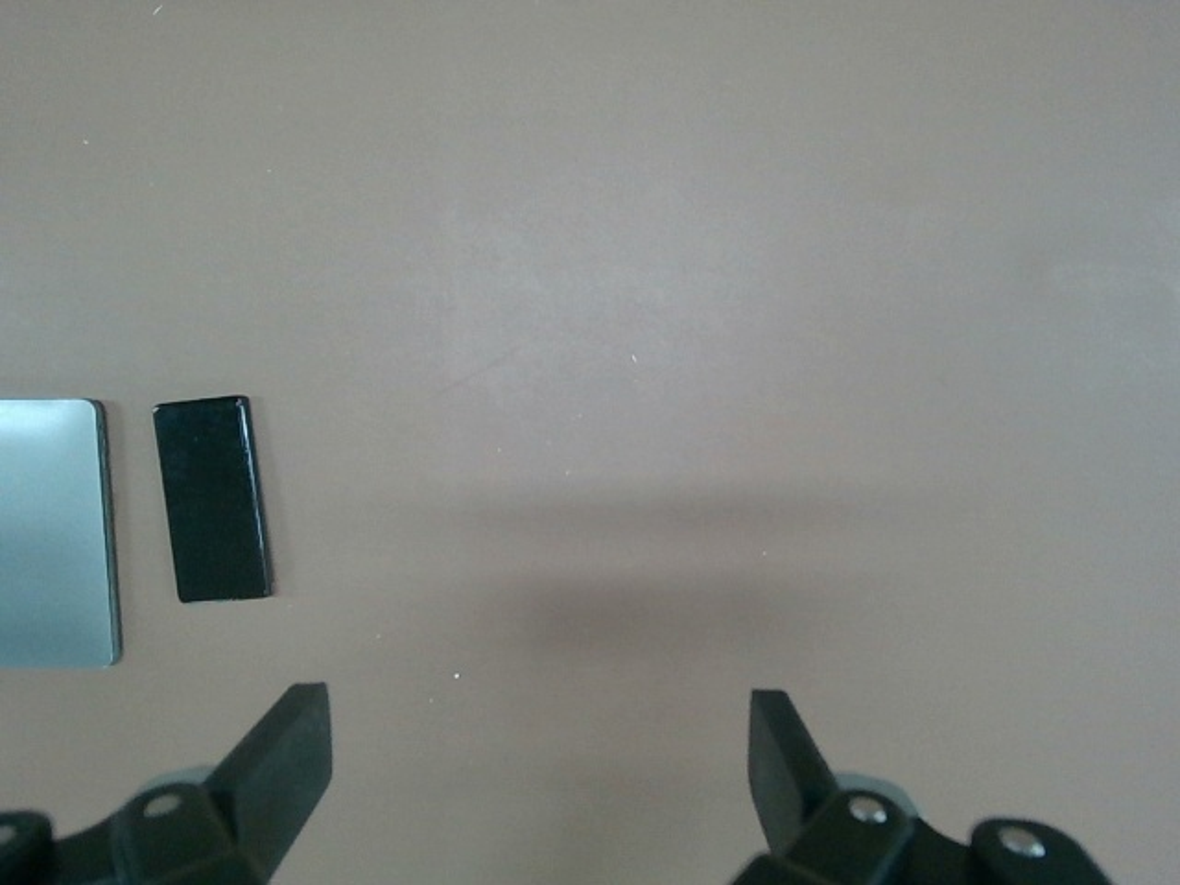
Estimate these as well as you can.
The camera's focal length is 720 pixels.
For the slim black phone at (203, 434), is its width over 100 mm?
nope
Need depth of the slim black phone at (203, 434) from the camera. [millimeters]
around 539 mm
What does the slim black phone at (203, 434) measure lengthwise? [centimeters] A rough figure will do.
around 15 cm
